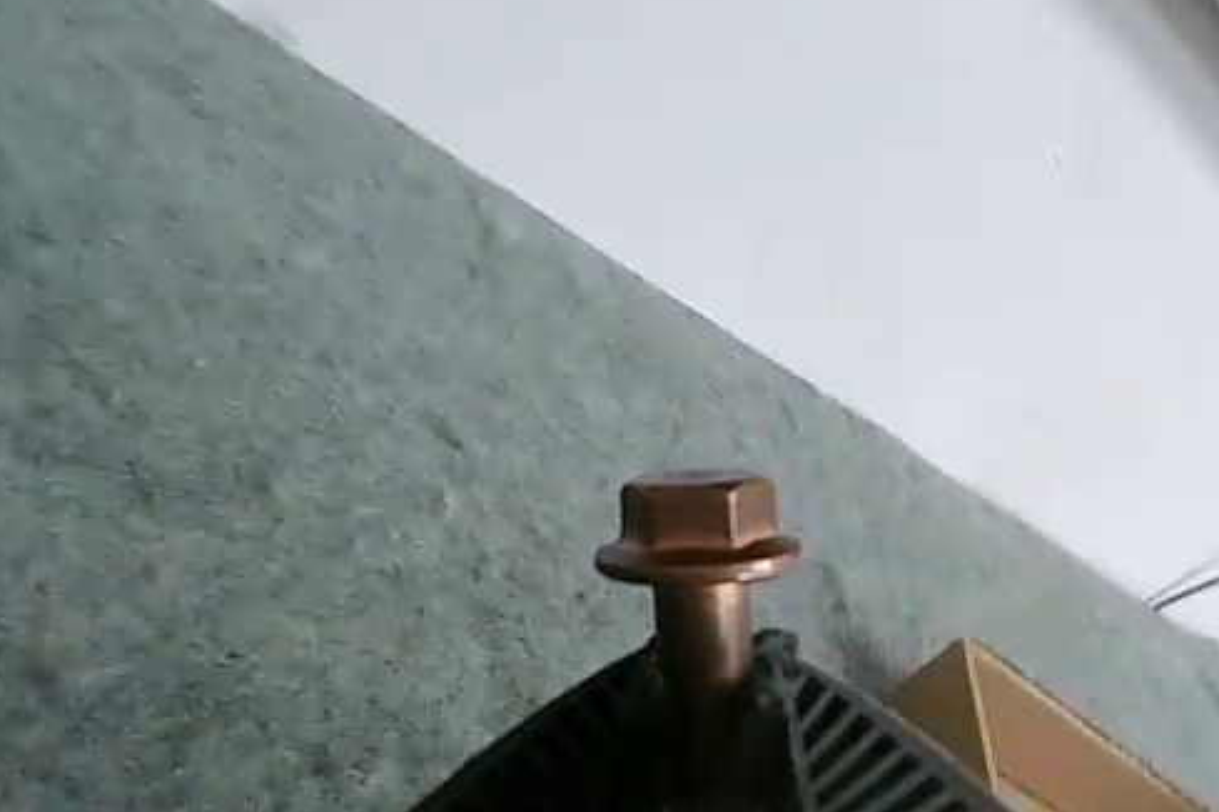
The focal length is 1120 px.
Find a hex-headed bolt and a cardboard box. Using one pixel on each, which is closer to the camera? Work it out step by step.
Hex-headed bolt: at (696, 529), depth ≈ 10.7 cm
Cardboard box: at (1100, 805), depth ≈ 43.9 cm
Comparison: 10.7 < 43.9
Answer: hex-headed bolt
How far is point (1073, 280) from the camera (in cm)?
52.8
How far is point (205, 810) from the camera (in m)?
0.20
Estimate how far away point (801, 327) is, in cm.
51.7
